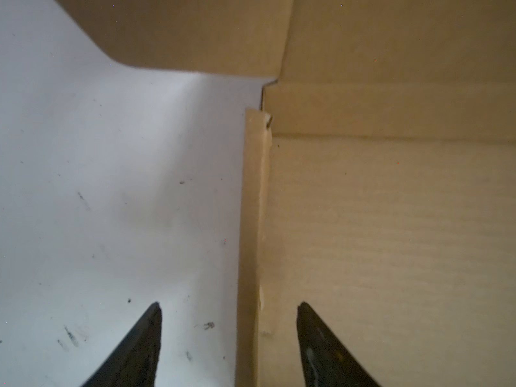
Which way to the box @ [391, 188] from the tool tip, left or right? Right, judging by the image.
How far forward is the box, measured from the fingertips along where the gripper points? Roughly 0.046 meters ahead of the tips.
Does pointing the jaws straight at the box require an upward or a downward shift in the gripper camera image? Up, toward the box.
